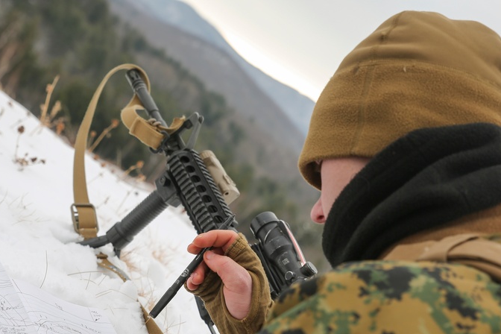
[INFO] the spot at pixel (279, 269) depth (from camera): 0.973 metres
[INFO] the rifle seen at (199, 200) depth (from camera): 1.043 metres
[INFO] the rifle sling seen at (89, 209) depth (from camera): 1.164 metres
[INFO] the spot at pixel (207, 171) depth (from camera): 1.065 metres
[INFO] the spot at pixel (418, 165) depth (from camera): 0.651 metres
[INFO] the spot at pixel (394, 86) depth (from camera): 0.697 metres
